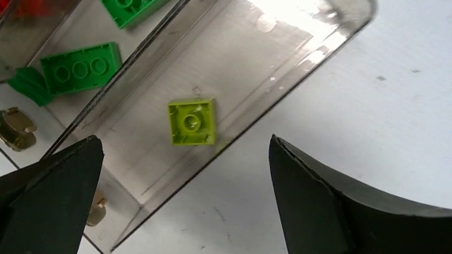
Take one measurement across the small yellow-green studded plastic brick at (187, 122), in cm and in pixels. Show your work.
True size: about 3.3 cm
Edges: (170, 124), (214, 120)
Size in the image = sqrt((214 - 170)^2 + (124 - 120)^2) = 44 px
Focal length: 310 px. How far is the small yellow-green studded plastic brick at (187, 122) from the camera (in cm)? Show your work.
Depth = focal length * true size / size in the image = 310 * 3.3 / 44 = 23.2 cm
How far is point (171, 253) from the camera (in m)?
0.28
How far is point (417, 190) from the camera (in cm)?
22.8
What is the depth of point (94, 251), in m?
0.30
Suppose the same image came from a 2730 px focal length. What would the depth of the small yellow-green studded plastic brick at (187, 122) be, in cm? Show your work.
Depth = focal length * true size / size in the image = 2730 * 3.3 / 44 = 204.8 cm
